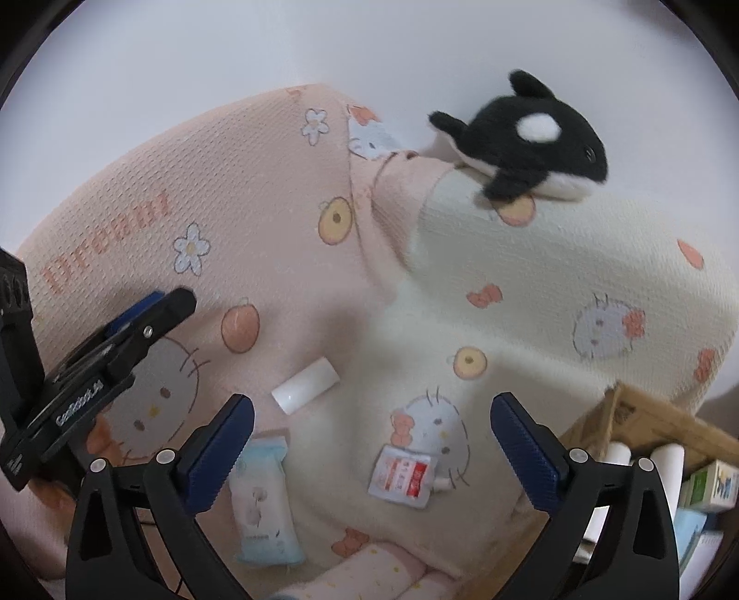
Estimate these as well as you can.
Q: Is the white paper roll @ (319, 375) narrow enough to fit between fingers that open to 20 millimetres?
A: No
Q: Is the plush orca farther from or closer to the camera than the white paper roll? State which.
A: Closer
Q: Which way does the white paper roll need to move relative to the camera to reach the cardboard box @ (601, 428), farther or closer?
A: Closer
